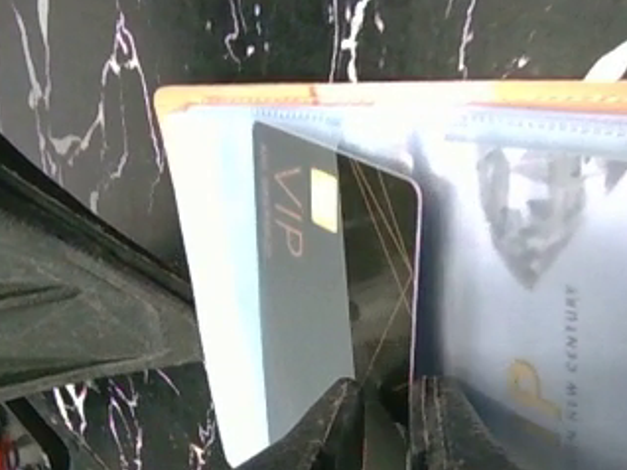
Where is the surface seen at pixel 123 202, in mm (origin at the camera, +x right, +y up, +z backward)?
(-56, 9, -245)

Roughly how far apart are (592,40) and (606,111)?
11 mm

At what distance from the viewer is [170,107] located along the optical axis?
19.1 centimetres

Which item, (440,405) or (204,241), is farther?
(204,241)

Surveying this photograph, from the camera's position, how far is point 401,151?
0.14 meters

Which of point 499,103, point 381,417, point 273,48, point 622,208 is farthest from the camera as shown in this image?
point 273,48

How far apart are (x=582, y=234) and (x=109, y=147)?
0.17m

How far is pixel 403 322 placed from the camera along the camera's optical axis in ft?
0.47

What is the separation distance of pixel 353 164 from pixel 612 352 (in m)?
0.06

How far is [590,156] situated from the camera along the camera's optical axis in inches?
4.32

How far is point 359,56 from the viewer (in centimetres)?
15.4

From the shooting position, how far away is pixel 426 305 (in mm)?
142

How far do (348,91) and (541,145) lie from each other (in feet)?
0.16

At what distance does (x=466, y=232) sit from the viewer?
132mm

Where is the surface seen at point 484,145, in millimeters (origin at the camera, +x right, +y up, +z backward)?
(28, 15, -125)

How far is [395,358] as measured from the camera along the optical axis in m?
0.15

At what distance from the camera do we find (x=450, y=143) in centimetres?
13.1

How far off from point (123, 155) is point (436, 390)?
13.7 centimetres

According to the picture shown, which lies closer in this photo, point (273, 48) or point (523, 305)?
point (523, 305)

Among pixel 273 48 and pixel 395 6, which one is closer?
pixel 395 6

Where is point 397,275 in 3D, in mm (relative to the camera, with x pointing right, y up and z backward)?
(15, -7, -141)

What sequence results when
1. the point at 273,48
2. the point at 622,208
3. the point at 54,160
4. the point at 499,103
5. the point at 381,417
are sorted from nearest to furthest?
the point at 622,208 < the point at 499,103 < the point at 381,417 < the point at 273,48 < the point at 54,160

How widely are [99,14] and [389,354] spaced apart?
0.14m
